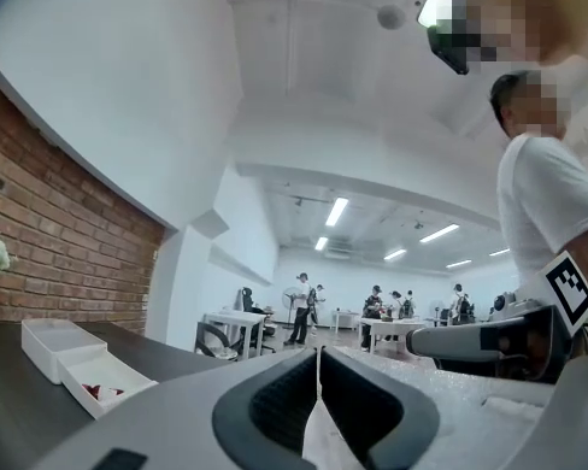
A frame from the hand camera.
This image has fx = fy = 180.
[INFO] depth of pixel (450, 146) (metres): 1.76
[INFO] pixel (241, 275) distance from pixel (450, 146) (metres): 3.87
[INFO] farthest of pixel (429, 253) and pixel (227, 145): pixel (429, 253)
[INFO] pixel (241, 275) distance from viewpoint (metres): 3.30
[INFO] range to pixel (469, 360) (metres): 0.08
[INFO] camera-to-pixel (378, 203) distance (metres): 3.48
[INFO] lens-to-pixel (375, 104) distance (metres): 1.92
